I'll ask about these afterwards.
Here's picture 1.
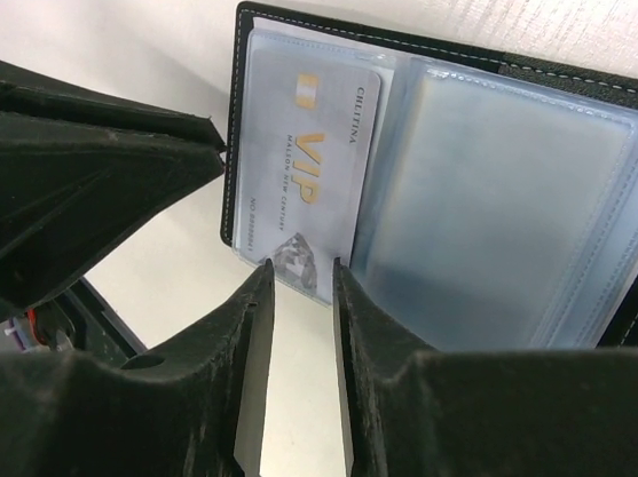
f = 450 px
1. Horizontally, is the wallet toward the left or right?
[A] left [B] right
B
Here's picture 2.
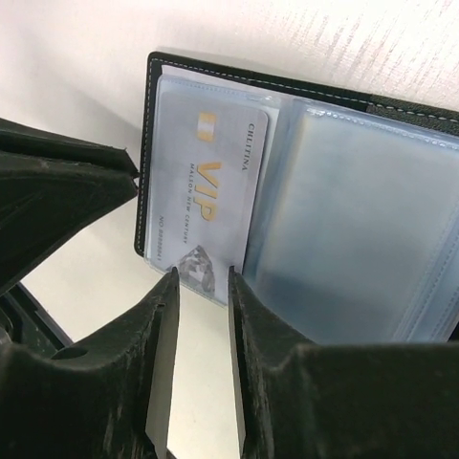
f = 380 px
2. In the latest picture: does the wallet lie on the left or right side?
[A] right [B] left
A
